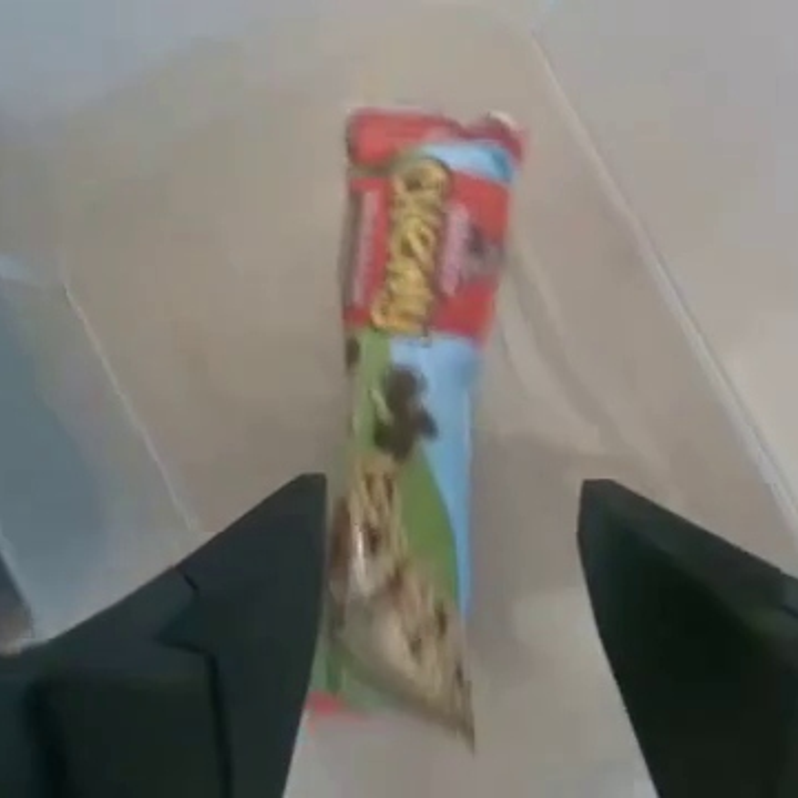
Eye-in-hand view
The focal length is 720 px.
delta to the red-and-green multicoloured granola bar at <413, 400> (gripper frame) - Left 0.5 cm, then up 1.1 cm, then forward 2.2 cm.
